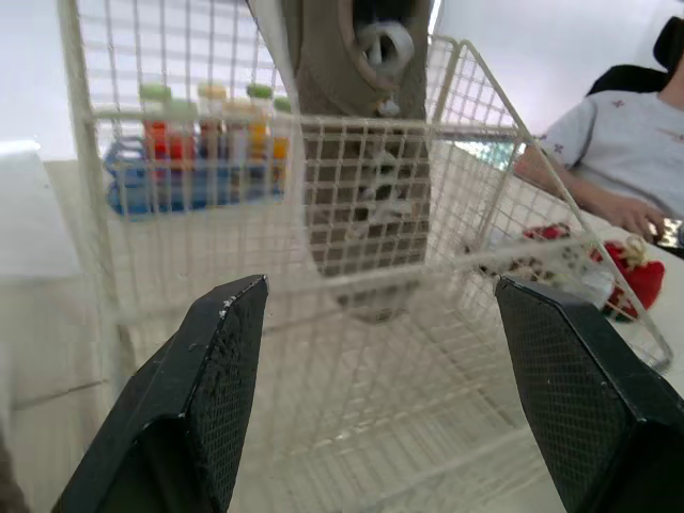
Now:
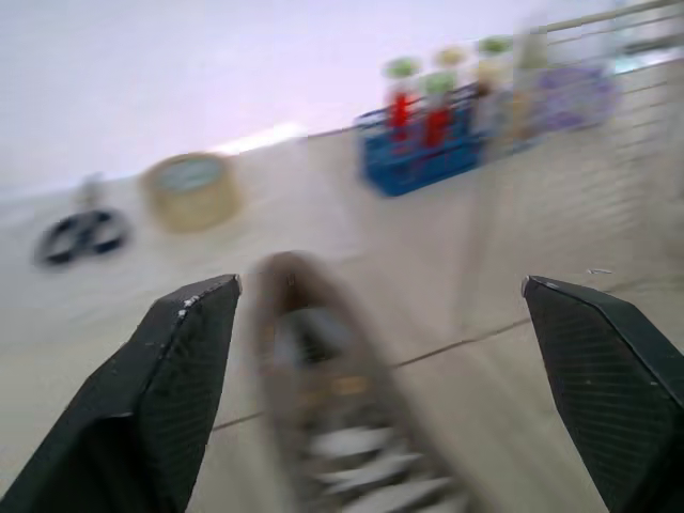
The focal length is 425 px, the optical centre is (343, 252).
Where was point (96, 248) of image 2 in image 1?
out of view
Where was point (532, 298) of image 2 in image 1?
on the gripper
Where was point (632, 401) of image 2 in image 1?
on the gripper
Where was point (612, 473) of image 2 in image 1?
on the gripper
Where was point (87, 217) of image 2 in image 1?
out of view
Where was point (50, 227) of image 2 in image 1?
out of view
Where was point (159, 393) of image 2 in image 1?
on the gripper
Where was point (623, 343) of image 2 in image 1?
on the gripper
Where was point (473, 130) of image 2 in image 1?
[236, 164]
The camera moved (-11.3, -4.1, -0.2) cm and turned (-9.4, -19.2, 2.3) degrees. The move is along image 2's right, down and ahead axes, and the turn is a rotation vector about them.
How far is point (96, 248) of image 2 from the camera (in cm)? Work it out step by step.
In image 1: out of view, so can't triangulate
Depth ≈ 42.1 cm
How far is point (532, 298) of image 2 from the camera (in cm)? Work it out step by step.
In image 1: it moves with the camera, so can't triangulate
Depth ≈ 9.6 cm
